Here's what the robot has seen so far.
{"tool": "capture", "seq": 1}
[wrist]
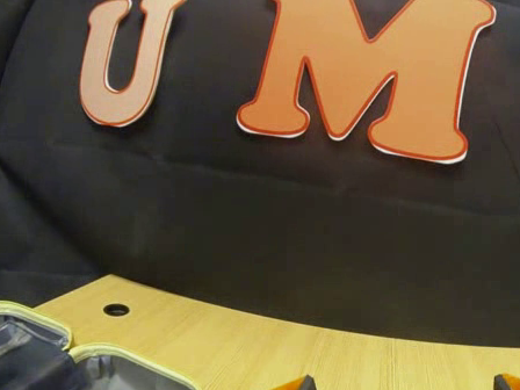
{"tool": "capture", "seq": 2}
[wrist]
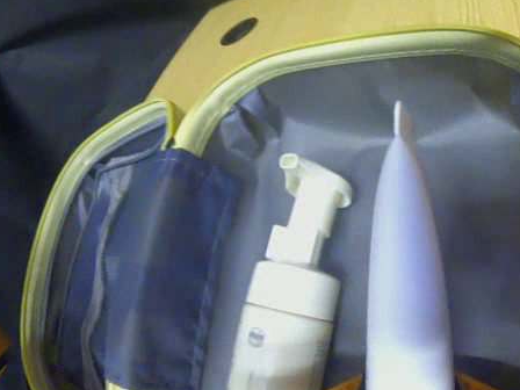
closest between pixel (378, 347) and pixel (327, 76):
Pixel (378, 347).
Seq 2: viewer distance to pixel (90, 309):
11.9 inches.
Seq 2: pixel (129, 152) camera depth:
13.1 inches.
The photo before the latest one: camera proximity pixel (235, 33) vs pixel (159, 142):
Pixel (235, 33).
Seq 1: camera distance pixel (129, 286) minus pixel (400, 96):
12.2 inches.
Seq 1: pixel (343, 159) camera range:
22.1 inches.
